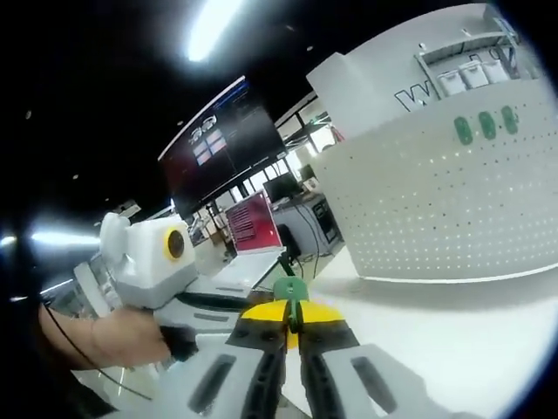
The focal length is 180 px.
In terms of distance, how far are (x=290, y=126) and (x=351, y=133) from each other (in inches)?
80.66

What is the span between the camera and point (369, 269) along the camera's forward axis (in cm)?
46.0

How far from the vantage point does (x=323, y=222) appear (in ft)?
8.421

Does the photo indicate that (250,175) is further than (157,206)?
No

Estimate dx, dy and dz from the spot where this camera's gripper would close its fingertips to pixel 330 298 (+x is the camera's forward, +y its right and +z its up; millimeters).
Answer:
(361, 103, -190)

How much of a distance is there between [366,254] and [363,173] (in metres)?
0.215

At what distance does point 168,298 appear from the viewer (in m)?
0.109

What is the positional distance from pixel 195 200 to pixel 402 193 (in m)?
0.754

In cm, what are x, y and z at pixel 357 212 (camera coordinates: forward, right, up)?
(40.8, 15.4, 0.5)

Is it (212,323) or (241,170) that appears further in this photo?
(241,170)

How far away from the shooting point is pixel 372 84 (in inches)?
77.70

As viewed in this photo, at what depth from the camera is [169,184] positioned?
0.740 metres

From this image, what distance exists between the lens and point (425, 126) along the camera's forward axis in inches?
8.52

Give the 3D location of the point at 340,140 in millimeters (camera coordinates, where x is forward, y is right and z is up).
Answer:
(2580, 759, 1134)

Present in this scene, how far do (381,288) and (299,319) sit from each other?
1.434 ft

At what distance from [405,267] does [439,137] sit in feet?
0.994

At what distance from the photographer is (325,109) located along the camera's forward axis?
8.454 ft

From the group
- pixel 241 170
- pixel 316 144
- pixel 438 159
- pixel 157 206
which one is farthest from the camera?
pixel 157 206

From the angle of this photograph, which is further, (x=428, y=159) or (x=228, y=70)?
(x=228, y=70)

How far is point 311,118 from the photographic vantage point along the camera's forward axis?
3.628 m

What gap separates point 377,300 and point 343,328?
1.335 ft

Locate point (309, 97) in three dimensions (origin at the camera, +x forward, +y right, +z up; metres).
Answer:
(3.259, 0.382, 2.430)

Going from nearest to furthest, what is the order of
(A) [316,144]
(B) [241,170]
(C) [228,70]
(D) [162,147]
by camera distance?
(B) [241,170]
(C) [228,70]
(D) [162,147]
(A) [316,144]

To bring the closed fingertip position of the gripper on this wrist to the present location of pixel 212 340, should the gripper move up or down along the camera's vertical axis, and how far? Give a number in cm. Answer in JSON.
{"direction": "down", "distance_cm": 3.0}

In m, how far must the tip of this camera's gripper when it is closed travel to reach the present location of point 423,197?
0.292

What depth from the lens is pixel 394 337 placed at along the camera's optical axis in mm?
263

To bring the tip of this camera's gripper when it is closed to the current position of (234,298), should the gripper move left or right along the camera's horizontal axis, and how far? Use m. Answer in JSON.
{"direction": "left", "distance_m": 0.059}
